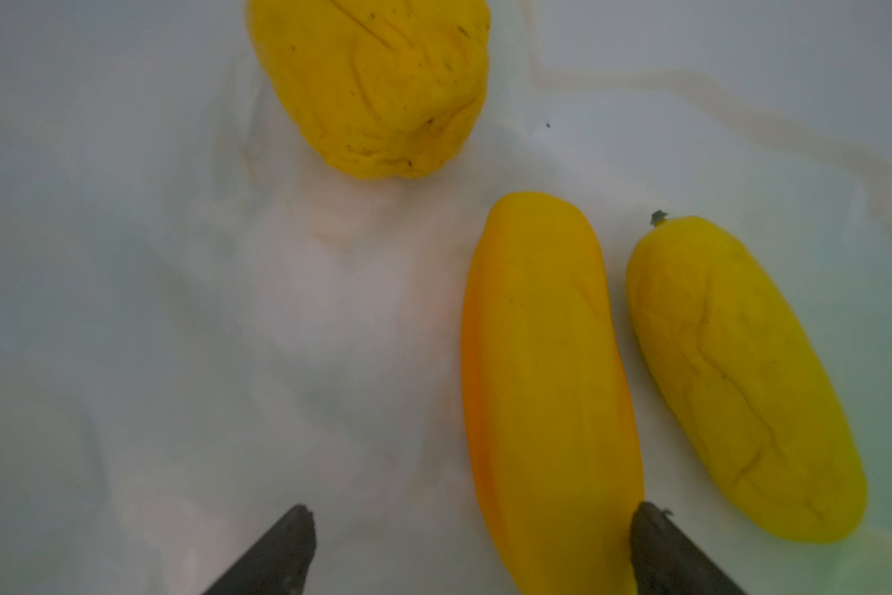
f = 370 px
Question: If crop_x is updated from the small yellow fruit at (372, 56)'s center x to the long yellow fruit at (547, 395)'s center x, does the crop move toward the right or left?
[A] right [B] left
Answer: A

Question: Wiping the photo from its right edge toward its left edge, which gets reached sooner, the long yellow fruit at (547, 395) or the small yellow fruit at (372, 56)?
[A] the small yellow fruit [B] the long yellow fruit
Answer: B

